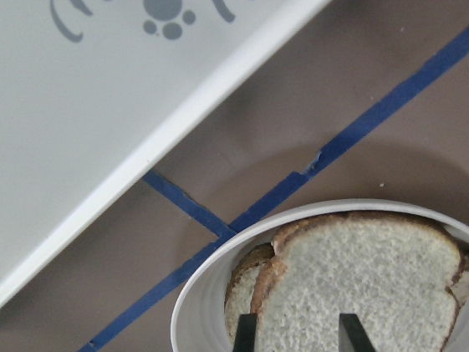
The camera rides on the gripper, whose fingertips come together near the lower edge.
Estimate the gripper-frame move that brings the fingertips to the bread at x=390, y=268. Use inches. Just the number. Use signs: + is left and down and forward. -1.8, -0.9, 1.1
